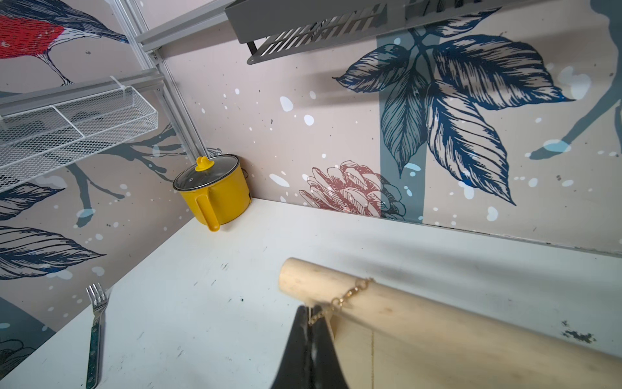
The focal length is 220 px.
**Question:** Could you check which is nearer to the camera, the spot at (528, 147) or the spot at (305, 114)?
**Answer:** the spot at (528, 147)

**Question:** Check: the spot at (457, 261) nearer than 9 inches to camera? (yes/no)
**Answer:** no

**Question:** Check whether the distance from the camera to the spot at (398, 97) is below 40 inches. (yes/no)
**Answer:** yes

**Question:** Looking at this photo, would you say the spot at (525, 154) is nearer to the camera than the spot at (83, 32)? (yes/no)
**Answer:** yes

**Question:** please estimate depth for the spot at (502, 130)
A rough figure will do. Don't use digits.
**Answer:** thirteen inches

